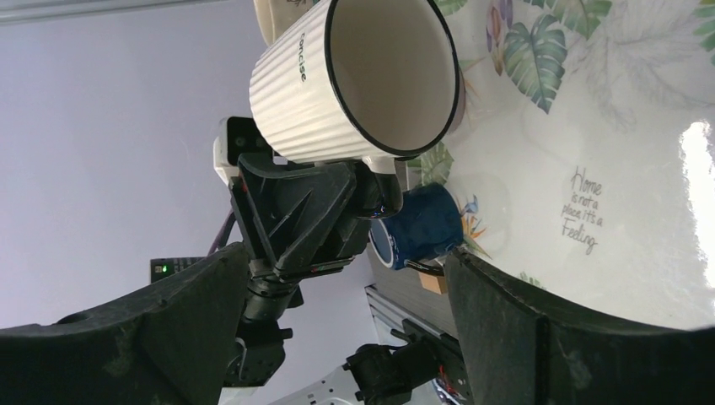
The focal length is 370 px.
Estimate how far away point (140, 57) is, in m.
0.725
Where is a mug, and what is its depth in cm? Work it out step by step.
Pixel: (362, 80)
Edge pixels: (291, 26), (438, 141)
Apparent span = √((438 - 291)² + (141 - 26)²) = 187 px
Physical span ≈ 9.4 cm
Distance from the camera = focal length · physical span / apparent span = 370 · 9.4 / 187 = 18.6 cm
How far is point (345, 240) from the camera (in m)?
0.238
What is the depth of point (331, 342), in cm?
86.7
